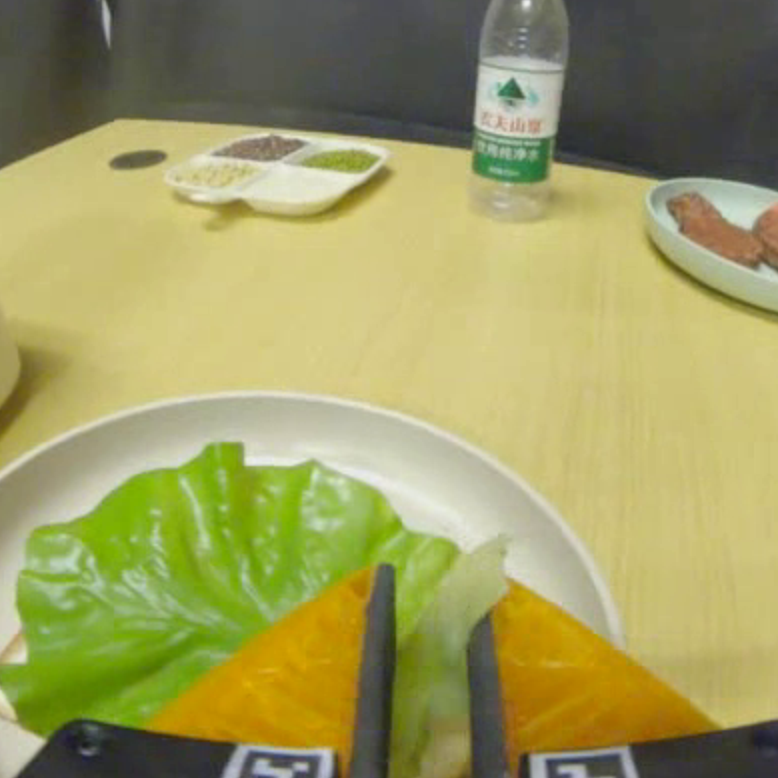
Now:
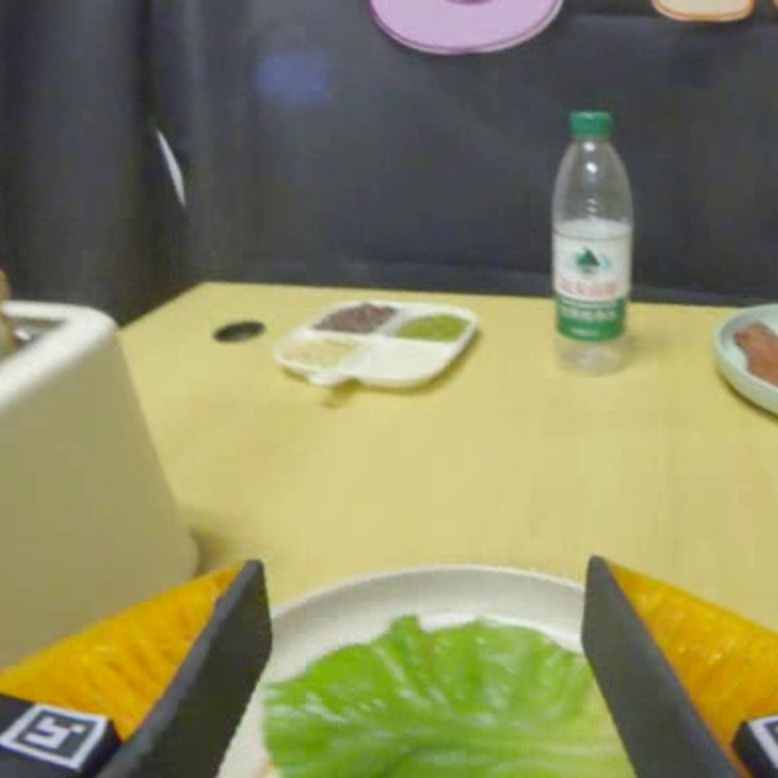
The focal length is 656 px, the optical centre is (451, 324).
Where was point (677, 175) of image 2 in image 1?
[627, 45]
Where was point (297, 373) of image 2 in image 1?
[182, 193]
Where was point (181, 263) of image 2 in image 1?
[97, 102]
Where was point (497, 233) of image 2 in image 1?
[429, 89]
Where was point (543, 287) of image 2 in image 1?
[465, 132]
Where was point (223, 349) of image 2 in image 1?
[116, 174]
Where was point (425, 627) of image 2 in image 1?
[248, 462]
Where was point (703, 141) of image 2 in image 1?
[660, 16]
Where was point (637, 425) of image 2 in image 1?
[546, 276]
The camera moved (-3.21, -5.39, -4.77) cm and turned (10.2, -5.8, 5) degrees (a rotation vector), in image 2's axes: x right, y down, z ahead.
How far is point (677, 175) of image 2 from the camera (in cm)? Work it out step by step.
Same point in image 1: (627, 45)
Lens distortion: too large to triangulate
Depth ≈ 79.3 cm
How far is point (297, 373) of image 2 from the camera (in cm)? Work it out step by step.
Same point in image 1: (182, 193)
Lens distortion: too large to triangulate
Depth ≈ 57.2 cm
